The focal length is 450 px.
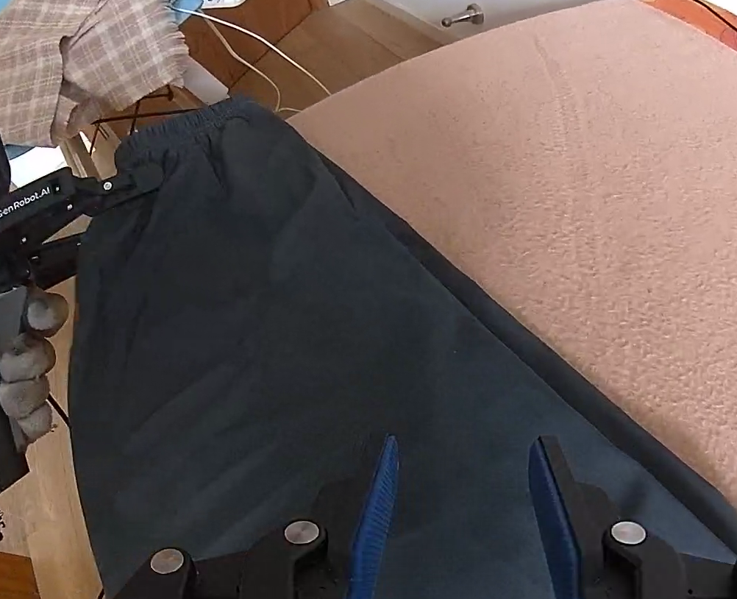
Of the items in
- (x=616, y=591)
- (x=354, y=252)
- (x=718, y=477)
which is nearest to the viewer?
(x=616, y=591)

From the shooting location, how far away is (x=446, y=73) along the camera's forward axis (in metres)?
0.284

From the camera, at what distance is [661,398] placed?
142 millimetres

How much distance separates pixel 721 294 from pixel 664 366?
0.046 meters

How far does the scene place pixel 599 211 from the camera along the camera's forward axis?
19.4 cm

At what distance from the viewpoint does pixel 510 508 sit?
0.453 ft

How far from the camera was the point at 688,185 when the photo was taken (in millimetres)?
183

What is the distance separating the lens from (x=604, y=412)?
143 mm

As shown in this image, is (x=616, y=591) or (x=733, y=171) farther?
(x=733, y=171)

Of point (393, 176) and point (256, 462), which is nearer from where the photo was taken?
point (256, 462)

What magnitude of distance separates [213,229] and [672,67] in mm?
318

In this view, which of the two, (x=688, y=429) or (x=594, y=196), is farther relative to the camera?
(x=594, y=196)

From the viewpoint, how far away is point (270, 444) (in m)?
0.175

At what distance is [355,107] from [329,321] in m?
0.164

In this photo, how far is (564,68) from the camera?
10.22 inches

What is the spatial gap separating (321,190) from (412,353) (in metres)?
0.111

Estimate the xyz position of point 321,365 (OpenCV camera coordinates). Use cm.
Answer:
(-2.0, 2.7, 18.7)

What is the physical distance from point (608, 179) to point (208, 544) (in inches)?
9.92

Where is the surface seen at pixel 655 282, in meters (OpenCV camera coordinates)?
(0.121, -0.009, 0.166)

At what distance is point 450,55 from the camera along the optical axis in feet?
0.975

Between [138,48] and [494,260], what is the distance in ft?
1.608

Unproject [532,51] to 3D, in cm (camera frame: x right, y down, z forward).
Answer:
(10.9, -18.3, 27.8)

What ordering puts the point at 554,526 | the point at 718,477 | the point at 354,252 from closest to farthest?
the point at 554,526 → the point at 718,477 → the point at 354,252
